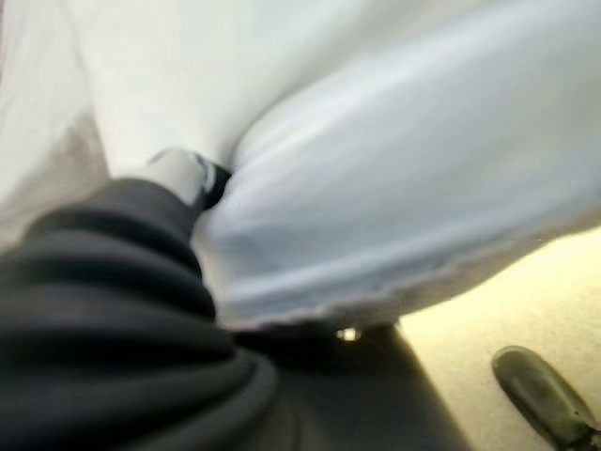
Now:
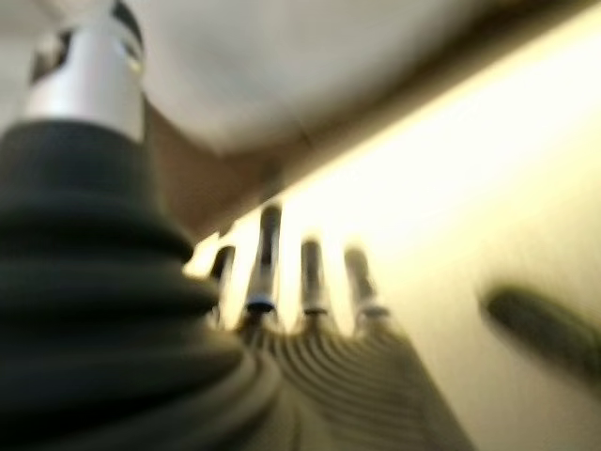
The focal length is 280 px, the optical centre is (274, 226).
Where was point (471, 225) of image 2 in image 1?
[490, 305]
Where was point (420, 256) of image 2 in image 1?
[443, 316]
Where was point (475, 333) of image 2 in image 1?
[475, 385]
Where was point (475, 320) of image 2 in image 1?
[477, 376]
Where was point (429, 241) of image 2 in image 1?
[453, 307]
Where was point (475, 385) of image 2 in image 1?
[466, 423]
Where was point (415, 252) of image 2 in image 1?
[440, 313]
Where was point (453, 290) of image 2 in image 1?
[464, 349]
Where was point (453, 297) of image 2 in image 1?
[463, 354]
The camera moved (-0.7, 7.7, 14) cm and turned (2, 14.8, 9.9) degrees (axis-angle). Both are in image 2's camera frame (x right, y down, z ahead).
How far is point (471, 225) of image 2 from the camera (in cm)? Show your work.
In image 1: (490, 305)
Lens distortion: small
Corrected for the turn = (490, 305) rotated by (-2, -14.8, -9.9) degrees = (402, 276)
Disparity in x = 402 − 471 = -69 px
Pixels from centre = 402 − 274 = 128 px
Depth = (focal length × move right − pixels from centre × move ahead) ÷ disparity = (280 × (-0.7) − 128 × 14) ÷ (-69) = (-196 − 1792) ÷ (-69) = -1988 ÷ (-69) = 28.8 cm
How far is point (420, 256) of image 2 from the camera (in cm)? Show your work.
In image 1: (443, 316)
Lens distortion: small
Corrected for the turn = (443, 316) rotated by (-2, -14.8, -9.9) degrees = (369, 294)
Disparity in x = 369 − 420 = -51 px
Pixels from centre = 369 − 274 = 95 px
Depth = (focal length × move right − pixels from centre × move ahead) ÷ disparity = (280 × (-0.7) − 95 × 14) ÷ (-51) = (-196 − 1330) ÷ (-51) = -1526 ÷ (-51) = 29.9 cm
